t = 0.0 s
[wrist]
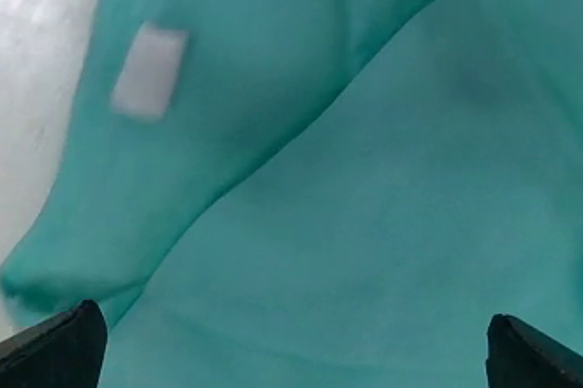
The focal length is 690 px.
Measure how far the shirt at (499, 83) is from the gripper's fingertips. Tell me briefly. The shirt at (499, 83) sits 10.9 cm from the gripper's fingertips.
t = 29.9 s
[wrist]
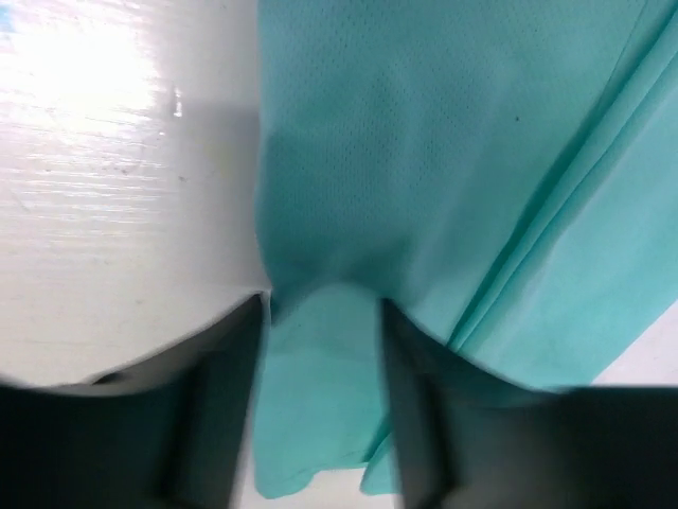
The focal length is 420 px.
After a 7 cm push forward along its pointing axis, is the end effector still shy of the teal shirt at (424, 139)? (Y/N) N
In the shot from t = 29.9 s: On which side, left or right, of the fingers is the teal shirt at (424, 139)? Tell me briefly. The lateral correction needed for the teal shirt at (424, 139) is to the right.
